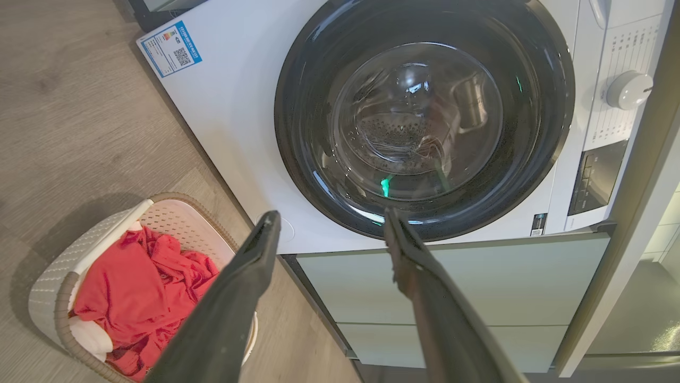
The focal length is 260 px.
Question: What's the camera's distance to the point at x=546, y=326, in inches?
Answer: 30.4 inches.

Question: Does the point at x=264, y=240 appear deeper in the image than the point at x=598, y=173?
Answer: No.

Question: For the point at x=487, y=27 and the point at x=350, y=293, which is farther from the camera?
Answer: The point at x=350, y=293.

